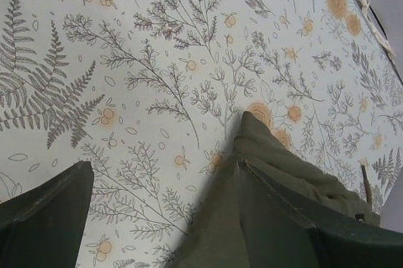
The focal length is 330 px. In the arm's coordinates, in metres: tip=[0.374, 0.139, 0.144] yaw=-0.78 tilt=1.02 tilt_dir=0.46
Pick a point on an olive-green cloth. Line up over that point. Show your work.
Olive-green cloth: at (233, 257)
Going straight down, the gripper lands at: (88, 159)
Error right in the picture ≈ 0.125 m
Error up in the picture ≈ -0.090 m
Picture right, in the arm's axes = (cos(yaw), sin(yaw)) = (cos(-0.78), sin(-0.78)) = (0.711, -0.703)
Picture up, in the arm's axes = (-sin(yaw), cos(yaw)) = (0.703, 0.711)
Move = error right × picture right + error up × picture up = 0.125 × (0.711, -0.703) + (-0.090) × (0.703, 0.711) = (0.026, -0.152) m
Goal = tip + move = (0.374, 0.139) + (0.026, -0.152) = (0.400, -0.013) m
Length of the move = √(0.026² + (-0.152)²) = 0.154 m
Lined up to begin with (within 0.02 m)? 0.154 ≥ 0.02, so no
